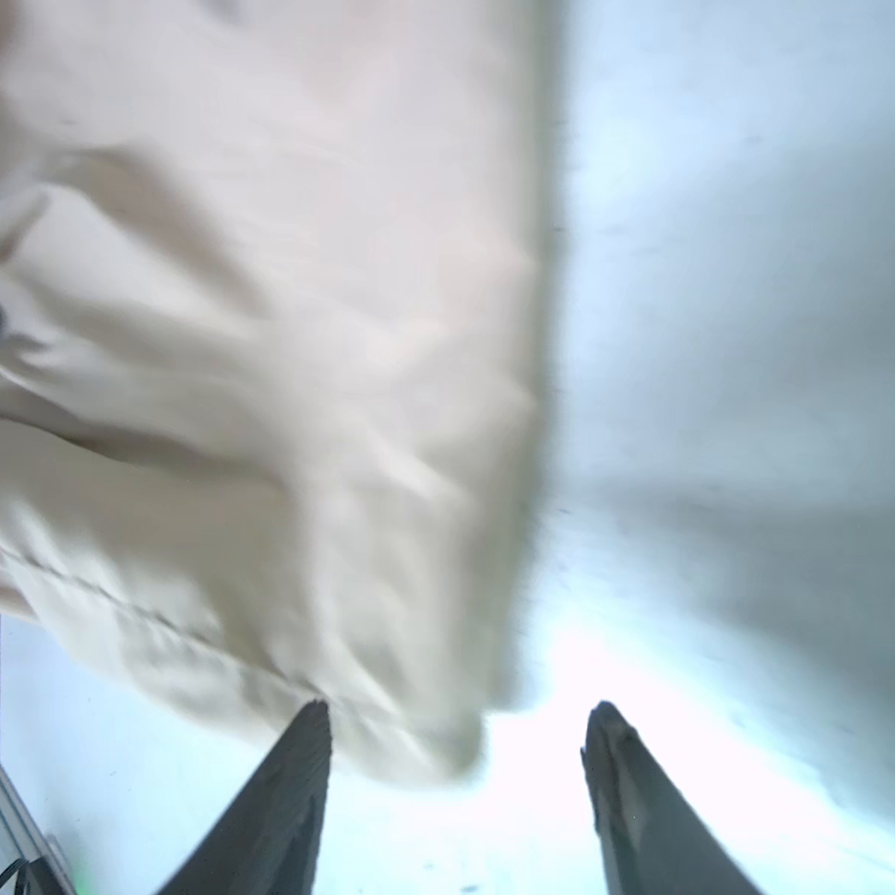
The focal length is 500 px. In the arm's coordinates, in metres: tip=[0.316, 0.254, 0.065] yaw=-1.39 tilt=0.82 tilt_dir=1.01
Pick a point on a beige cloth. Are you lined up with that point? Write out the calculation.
Beige cloth: pixel (344, 284)
Going straight down, the gripper lands at: (572, 647)
Gap right in the picture ≈ -0.056 m
Gap up in the picture ≈ 0.096 m
Picture right, in the arm's axes = (cos(yaw), sin(yaw)) = (cos(-1.39), sin(-1.39)) = (0.180, -0.984)
Picture up, in the arm's axes = (-sin(yaw), cos(yaw)) = (0.984, 0.180)
Move = gap right × picture right + gap up × picture up = -0.056 × (0.180, -0.984) + 0.096 × (0.984, 0.180) = (0.084, 0.072) m
Target = tip + move = (0.316, 0.254) + (0.084, 0.072) = (0.400, 0.326) m
Length of the move = √(0.084² + 0.072²) = 0.111 m
Lined up (within 0.02 m)? 0.111 ≥ 0.02, so no
